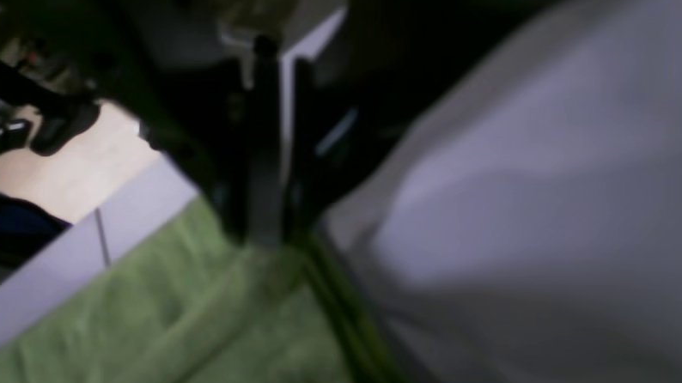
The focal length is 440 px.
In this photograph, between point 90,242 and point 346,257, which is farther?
point 90,242

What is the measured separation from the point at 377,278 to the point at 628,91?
0.079 m

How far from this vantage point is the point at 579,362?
10.7cm

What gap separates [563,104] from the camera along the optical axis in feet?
0.433

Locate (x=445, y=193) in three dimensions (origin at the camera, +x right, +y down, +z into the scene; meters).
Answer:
(0.030, 0.001, 0.133)

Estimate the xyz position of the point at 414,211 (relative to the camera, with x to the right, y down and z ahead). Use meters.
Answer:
(0.022, 0.006, 0.134)

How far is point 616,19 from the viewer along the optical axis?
0.448 ft

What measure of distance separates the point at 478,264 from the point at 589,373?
0.097 ft

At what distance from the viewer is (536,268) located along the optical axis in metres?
0.118

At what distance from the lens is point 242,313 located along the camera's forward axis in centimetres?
14.0

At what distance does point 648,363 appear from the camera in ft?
0.337

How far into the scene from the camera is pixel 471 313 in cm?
11.8

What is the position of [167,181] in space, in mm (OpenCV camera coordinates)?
(-75, -4, 182)

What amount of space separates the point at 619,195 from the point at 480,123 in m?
0.037

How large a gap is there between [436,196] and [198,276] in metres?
0.086

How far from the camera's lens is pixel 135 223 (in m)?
0.180

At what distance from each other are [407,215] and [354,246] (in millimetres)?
18

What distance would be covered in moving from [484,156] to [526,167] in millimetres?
11

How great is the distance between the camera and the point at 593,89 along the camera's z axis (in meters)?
0.130

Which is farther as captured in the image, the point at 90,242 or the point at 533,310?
the point at 90,242

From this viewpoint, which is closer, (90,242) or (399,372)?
(399,372)
